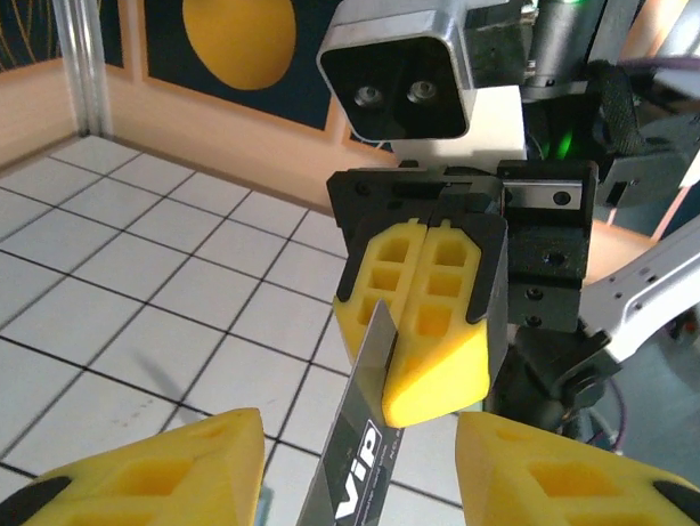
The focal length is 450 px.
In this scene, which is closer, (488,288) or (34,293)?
(488,288)

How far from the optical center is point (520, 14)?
0.118 metres

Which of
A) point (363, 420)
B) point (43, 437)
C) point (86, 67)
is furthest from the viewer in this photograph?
point (86, 67)

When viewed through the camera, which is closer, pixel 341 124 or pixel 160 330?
pixel 160 330

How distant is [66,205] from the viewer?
2.004ft

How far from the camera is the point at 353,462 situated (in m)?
0.112

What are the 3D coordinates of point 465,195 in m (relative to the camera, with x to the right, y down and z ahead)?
(0.040, -0.023, 0.156)

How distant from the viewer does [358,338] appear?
0.459ft

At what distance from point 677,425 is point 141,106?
3.035 feet

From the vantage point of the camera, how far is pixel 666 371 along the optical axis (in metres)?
0.620

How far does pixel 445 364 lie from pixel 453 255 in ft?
0.128

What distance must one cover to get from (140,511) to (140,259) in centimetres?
55.9

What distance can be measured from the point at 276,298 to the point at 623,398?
446 mm

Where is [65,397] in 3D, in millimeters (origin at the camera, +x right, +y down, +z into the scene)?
(-260, 123, 408)

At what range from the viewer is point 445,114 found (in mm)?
143

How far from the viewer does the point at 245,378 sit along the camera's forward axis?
46.6 cm

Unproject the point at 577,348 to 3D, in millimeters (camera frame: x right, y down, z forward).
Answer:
(204, 77, 399)

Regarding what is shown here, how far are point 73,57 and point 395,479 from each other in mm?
777

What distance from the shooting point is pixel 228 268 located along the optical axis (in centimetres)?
58.8

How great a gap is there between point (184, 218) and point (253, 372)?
284 millimetres

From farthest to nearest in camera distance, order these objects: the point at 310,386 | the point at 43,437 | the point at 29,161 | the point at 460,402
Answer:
1. the point at 29,161
2. the point at 310,386
3. the point at 43,437
4. the point at 460,402

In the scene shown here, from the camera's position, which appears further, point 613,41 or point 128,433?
point 128,433

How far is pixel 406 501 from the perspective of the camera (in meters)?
0.403
